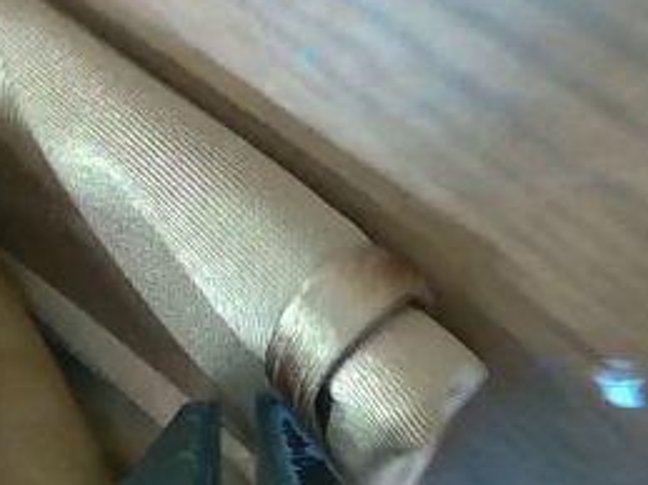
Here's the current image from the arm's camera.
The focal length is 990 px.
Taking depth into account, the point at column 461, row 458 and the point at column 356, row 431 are 3.0 cm apart.
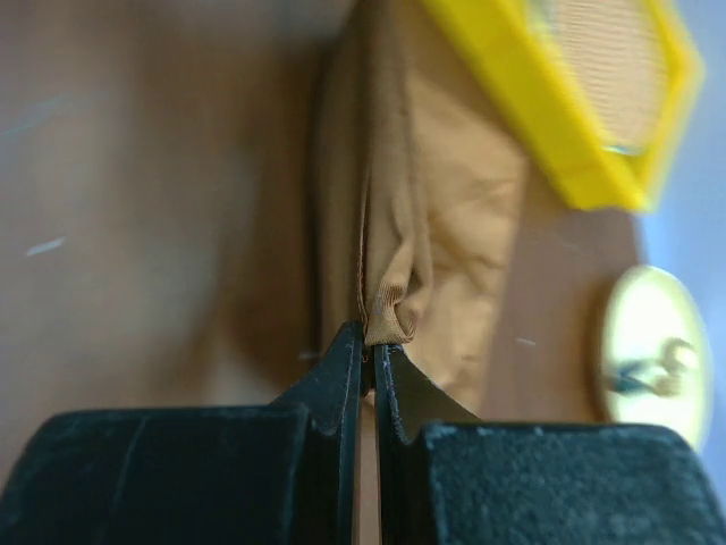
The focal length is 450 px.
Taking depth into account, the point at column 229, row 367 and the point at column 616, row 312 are 37.1 cm apart.
